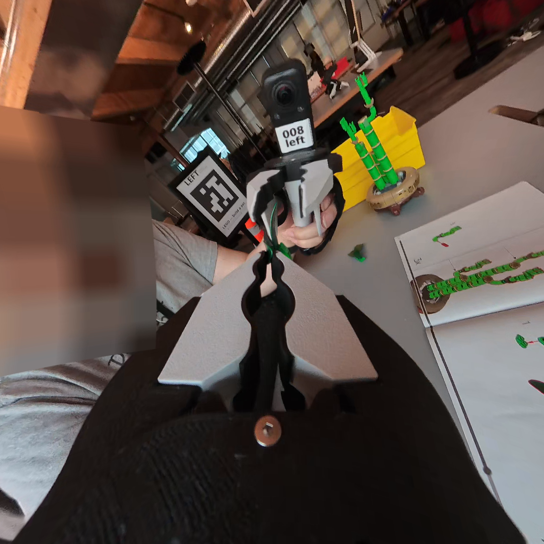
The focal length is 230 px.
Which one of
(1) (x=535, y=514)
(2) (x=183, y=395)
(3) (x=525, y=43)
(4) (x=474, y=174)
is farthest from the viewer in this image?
(3) (x=525, y=43)

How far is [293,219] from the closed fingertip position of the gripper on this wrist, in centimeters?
14.0

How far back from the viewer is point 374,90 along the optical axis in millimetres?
1537

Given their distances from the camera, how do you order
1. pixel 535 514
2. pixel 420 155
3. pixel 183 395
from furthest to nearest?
pixel 420 155 → pixel 535 514 → pixel 183 395

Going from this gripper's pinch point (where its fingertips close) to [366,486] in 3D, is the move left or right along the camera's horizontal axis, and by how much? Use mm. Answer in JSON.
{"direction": "right", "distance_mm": 19}

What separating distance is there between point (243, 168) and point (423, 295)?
3817mm

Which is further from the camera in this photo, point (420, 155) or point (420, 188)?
point (420, 155)

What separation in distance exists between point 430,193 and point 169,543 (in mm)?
550

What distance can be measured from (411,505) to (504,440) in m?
0.238

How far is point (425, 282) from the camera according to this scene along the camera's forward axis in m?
0.319

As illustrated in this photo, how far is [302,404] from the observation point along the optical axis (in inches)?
12.40

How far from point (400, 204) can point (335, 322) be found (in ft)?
1.493

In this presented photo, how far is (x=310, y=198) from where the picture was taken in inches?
6.43

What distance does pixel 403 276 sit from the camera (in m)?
0.354

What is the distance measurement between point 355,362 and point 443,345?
251 mm

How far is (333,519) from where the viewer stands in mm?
39

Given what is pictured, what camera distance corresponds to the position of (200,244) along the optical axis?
49.5 cm

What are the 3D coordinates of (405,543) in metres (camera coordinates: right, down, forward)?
(0.022, 0.044, 0.037)

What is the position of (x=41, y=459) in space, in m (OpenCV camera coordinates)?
(-0.240, 0.196, 0.237)

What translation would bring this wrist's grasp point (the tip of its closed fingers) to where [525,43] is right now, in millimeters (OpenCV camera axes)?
(2207, -1971, 1831)

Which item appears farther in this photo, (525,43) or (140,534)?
(525,43)

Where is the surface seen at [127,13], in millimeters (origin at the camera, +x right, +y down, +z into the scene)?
(-1358, -2420, 2139)

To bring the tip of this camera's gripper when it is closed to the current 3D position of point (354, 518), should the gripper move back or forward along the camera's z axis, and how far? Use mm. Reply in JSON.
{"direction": "back", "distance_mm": 114}

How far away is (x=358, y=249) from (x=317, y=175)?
30.0 cm

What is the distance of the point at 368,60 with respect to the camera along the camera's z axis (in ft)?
5.524

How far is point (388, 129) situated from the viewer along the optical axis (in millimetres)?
634

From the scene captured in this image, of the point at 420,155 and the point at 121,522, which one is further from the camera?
the point at 420,155
